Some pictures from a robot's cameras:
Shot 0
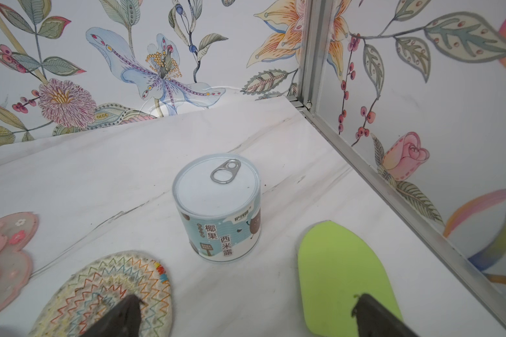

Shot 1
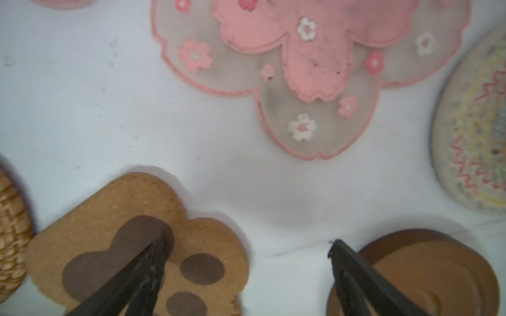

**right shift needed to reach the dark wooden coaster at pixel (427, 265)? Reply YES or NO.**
YES.

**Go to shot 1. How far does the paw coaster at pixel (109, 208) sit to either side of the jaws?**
Left: 70 mm.

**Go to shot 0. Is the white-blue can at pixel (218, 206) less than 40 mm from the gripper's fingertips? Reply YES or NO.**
NO.

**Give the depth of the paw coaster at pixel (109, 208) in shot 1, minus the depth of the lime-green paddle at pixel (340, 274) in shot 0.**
-88 mm.

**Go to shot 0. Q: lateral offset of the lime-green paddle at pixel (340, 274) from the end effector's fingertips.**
Right: 80 mm.

